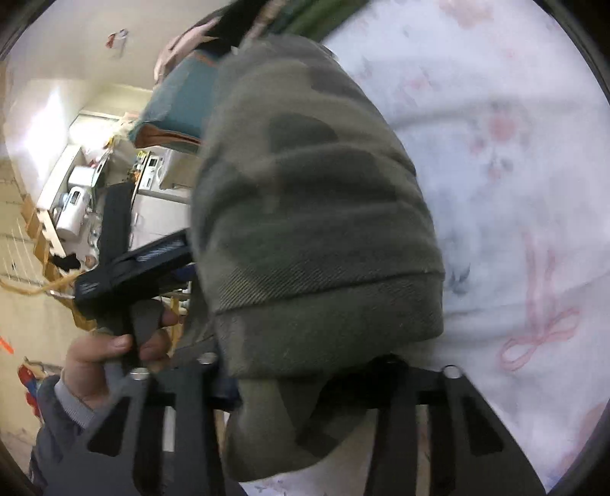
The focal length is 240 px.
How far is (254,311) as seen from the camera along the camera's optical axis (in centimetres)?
6.2

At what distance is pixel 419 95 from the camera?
11.4 centimetres

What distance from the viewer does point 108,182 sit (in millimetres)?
2225

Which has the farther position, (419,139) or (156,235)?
(156,235)

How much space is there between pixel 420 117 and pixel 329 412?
0.166 m

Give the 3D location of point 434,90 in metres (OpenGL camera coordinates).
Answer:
(0.089, 0.106, -0.105)

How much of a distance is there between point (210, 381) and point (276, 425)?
0.100 ft

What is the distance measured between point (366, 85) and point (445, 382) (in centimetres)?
20.8

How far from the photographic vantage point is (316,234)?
0.063 metres

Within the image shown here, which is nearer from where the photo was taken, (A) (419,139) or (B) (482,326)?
(B) (482,326)

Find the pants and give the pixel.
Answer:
(316, 213)

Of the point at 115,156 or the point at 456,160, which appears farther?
the point at 115,156

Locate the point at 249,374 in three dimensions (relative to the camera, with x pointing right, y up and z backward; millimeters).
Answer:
(-14, -35, -61)

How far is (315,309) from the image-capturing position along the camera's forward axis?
59 mm

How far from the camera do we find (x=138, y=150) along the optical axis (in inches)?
86.88

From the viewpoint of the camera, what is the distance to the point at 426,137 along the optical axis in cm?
11.1

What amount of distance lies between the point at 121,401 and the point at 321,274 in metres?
0.083

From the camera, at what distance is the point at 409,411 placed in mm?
52
